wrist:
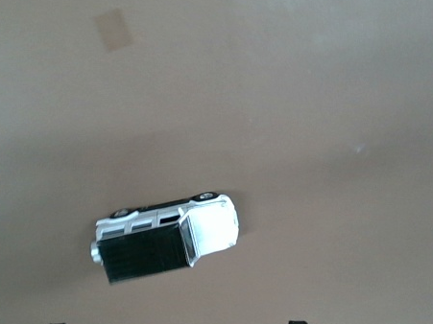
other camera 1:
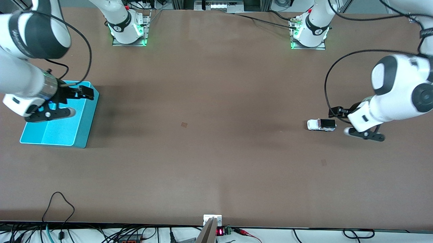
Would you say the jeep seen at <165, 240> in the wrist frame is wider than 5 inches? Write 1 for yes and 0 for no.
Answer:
0
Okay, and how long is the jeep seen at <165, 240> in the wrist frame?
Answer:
I make the jeep seen at <165, 240> in the wrist frame about 5.3 inches.
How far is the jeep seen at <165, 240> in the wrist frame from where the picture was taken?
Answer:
Maybe 12.3 inches.
